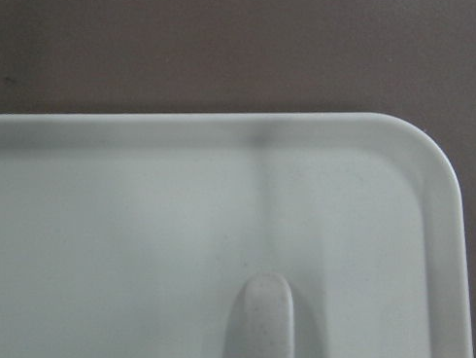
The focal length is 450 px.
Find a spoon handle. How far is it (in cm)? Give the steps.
Pixel: (257, 324)
Edges: (245, 328), (292, 327)
Size in pixels = √((292 − 245)² + (328 − 327)²) = 47 px
Real size ≈ 1.7 cm
Depth = focal length × real size / size in pixels = 450 × 1.7 / 47 = 16.3 cm
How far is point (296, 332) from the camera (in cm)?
16.6
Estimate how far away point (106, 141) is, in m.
0.17
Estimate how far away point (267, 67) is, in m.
0.18
